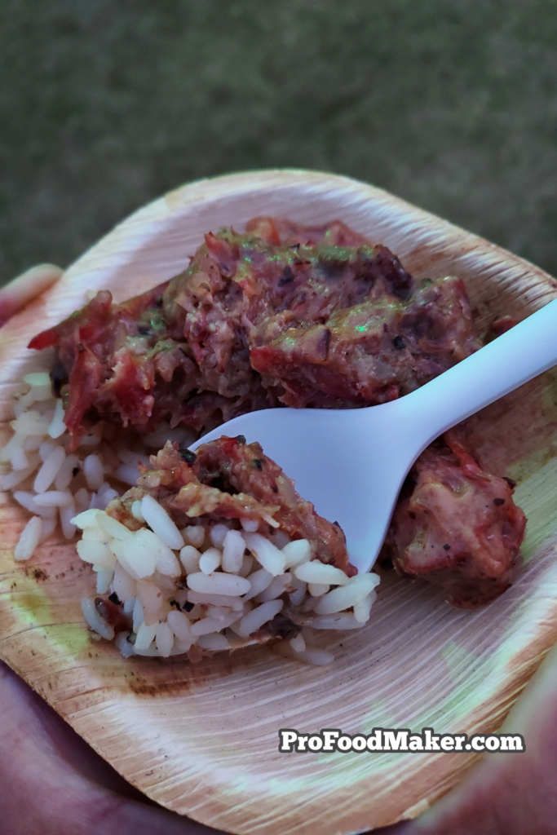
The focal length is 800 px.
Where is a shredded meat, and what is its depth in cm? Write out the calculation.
Pixel: (293, 357)
Endpoints: (99, 293), (523, 518)
Apparent size = √((523 − 99)² + (518 − 293)²) = 480 px
True size ≈ 9.0 cm
Depth = focal length × true size ÷ apparent size = 800 × 9.0 ÷ 480 = 15.0 cm
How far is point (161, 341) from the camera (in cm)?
15.6
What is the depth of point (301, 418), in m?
0.147
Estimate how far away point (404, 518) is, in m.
0.143
